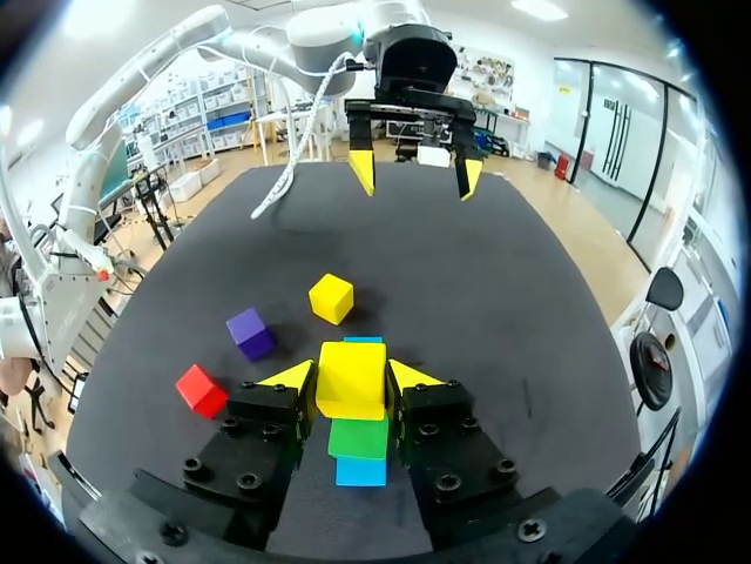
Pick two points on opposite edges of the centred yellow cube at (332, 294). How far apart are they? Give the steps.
Real size ≈ 3.9 cm
Edge pixels: (321, 316), (341, 280)
Apparent size = √((341 − 321)² + (316 − 280)²) = 41 px
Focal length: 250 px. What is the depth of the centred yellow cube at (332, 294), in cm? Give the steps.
Depth = focal length × real size ÷ apparent size = 250 × 3.9 ÷ 41 = 23.8 cm
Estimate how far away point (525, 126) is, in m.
3.156
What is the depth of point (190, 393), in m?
0.144
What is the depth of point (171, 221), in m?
1.911
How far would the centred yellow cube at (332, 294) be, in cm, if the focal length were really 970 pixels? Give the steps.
Depth = focal length × real size ÷ apparent size = 970 × 3.9 ÷ 41 = 92.3 cm
